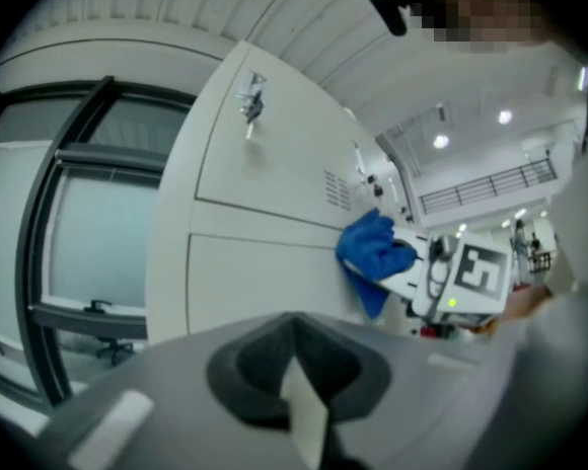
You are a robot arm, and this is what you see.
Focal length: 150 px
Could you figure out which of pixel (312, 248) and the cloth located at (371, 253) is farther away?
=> I think pixel (312, 248).
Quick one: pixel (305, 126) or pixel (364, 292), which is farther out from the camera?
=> That's pixel (305, 126).
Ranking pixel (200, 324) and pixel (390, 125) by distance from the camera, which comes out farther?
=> The farther one is pixel (390, 125).
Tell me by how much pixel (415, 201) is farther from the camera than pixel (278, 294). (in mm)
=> 4230 mm.
